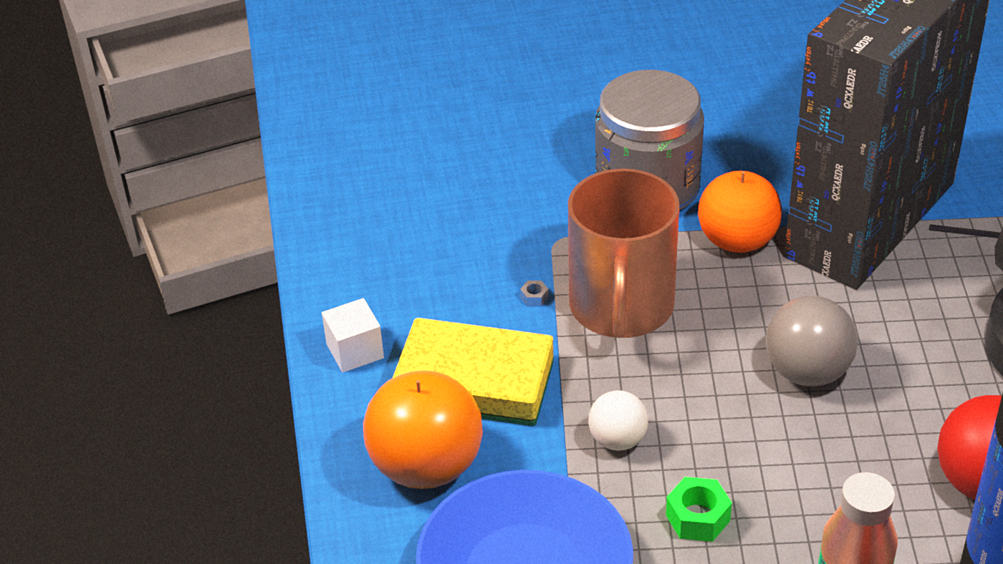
[INFO] the jar at (x=652, y=129) observed depth (centimeters): 131
[INFO] depth reading for the box at (x=878, y=127) (centimeters): 119
[INFO] the spot at pixel (x=445, y=345) z distance from camera (centimeters): 124
[INFO] the spot at pixel (x=929, y=460) depth estimate (centimeters): 117
[INFO] lens-to-spot at pixel (x=151, y=91) distance (centimeters): 232
[INFO] camera-nearest of the spot at pixel (x=791, y=129) and the ball at (x=812, y=341): ball at (x=812, y=341)
